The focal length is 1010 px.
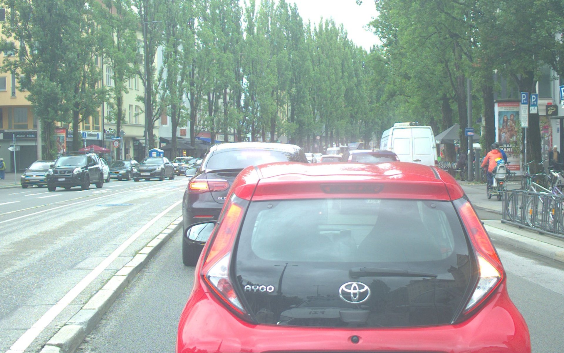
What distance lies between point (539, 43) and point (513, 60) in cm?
95

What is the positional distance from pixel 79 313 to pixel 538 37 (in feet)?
84.5

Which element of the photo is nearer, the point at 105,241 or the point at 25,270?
the point at 25,270

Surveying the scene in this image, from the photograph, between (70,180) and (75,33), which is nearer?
(70,180)

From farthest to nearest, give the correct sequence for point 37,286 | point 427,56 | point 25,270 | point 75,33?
point 75,33
point 427,56
point 25,270
point 37,286

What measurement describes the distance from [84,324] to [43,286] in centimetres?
245

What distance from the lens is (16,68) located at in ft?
246

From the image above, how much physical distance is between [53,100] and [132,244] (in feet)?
202

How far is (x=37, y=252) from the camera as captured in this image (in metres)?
13.9

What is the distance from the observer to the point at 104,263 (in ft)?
41.8

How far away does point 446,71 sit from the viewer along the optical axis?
54907mm

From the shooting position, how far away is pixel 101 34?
79.4 m

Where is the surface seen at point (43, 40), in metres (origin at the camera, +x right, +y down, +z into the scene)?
(-17.21, -9.58, 73.20)

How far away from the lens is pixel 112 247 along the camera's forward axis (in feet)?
48.9

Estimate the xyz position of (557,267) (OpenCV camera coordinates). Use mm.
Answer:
(3881, 1311, 14074)

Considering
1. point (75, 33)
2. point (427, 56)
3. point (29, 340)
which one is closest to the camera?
point (29, 340)

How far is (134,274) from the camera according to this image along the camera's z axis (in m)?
11.7

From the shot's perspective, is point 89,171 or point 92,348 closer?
point 92,348

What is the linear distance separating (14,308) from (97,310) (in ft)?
2.69

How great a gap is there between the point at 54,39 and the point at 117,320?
222 ft

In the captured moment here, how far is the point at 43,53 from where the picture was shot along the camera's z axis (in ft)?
247

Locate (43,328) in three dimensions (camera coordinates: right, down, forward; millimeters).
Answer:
(-1908, 1243, 8107)

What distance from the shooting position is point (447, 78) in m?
52.5
